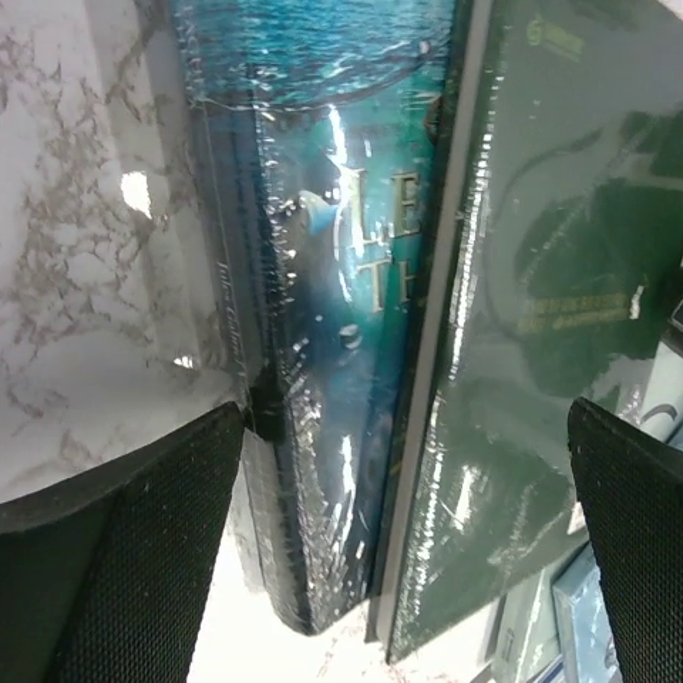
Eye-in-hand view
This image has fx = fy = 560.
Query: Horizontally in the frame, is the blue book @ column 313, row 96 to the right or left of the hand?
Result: left
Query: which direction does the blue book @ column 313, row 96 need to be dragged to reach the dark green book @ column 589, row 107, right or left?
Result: right
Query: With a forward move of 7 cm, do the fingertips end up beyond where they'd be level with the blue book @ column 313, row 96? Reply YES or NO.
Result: YES.
